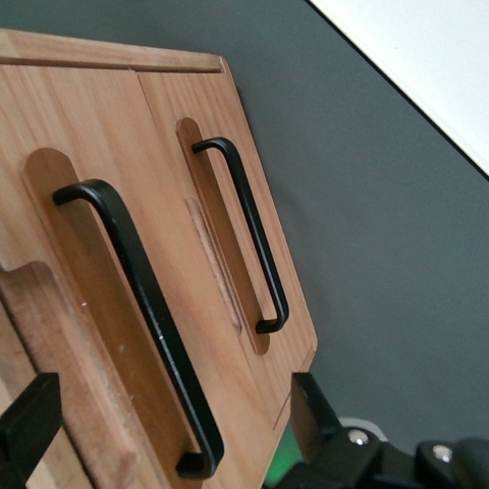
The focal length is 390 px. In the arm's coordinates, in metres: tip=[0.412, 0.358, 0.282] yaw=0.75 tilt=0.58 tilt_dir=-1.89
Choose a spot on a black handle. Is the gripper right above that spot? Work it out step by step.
Black handle: at (224, 145)
Where the gripper would land: (334, 193)
Error right in the image: about -0.063 m
Error up in the image: about 0.063 m
Image right, in the arm's axes = (cos(yaw), sin(yaw)) = (cos(0.75), sin(0.75)) = (0.732, 0.682)
Image up, in the arm's axes = (-sin(yaw), cos(yaw)) = (-0.682, 0.732)
Move = error right * image right + error up * image up = -0.063 * (0.732, 0.682) + 0.063 * (-0.682, 0.732) = (-0.089, 0.003) m
Goal = tip + move = (0.412, 0.358) + (-0.089, 0.003) = (0.323, 0.361) m
Distance to move = sqrt((-0.089)^2 + 0.003^2) = 0.089 m
Lined up (within 0.02 m)? 0.089 >= 0.02, so no
